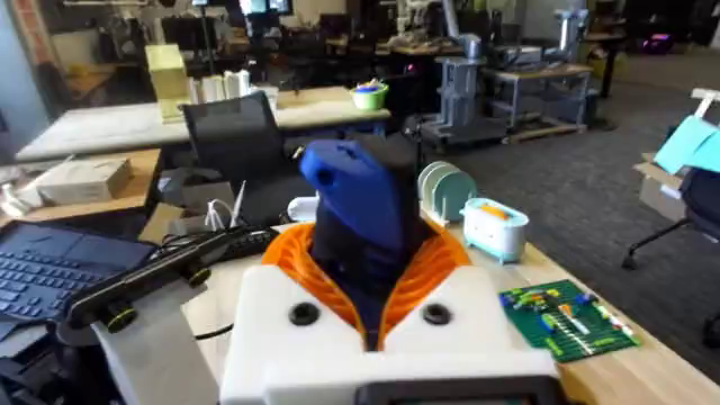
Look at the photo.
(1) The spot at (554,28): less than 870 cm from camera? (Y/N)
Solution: Y
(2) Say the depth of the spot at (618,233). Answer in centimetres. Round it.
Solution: Looks like 242 cm.
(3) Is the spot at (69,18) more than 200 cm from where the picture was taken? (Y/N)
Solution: Y
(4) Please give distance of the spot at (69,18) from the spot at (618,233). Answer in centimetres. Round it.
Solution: About 467 cm, straight-line.
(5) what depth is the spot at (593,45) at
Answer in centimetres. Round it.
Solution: Its depth is about 457 cm.
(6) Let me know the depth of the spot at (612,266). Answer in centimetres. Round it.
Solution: It's roughly 214 cm from the lens.
